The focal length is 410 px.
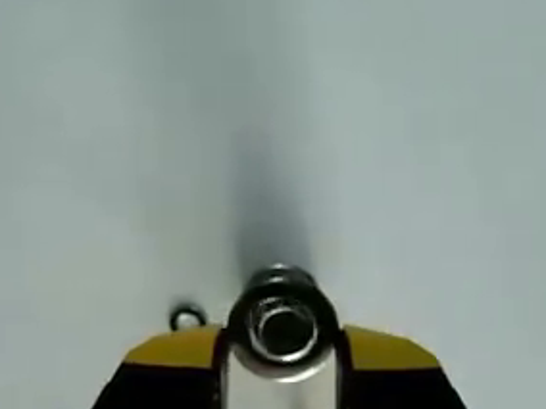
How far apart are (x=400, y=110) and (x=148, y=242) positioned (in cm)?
14.1

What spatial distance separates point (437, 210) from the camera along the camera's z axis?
0.191 metres

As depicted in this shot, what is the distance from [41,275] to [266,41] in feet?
0.563

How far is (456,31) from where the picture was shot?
0.649 ft

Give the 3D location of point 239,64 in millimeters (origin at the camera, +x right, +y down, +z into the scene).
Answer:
(-17, -70, 197)

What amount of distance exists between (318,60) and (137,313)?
15.6 cm

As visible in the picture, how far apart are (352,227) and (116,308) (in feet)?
0.400

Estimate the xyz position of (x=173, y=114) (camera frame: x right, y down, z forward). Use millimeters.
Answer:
(-49, -44, 195)

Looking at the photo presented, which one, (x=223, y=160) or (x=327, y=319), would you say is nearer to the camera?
(x=327, y=319)

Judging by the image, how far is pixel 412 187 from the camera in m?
0.192

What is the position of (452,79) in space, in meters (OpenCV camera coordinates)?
(0.097, -0.065, 0.196)

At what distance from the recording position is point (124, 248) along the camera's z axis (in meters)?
0.190

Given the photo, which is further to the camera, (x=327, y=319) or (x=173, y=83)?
(x=173, y=83)

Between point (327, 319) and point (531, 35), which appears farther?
point (531, 35)

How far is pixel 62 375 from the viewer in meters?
0.186

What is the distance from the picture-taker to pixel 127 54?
197 millimetres

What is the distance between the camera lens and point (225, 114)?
195 millimetres

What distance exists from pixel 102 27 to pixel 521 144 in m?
0.243

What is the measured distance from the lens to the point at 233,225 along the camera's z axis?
0.191 m

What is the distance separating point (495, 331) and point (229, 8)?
224mm

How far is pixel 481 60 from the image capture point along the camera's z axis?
0.645 feet
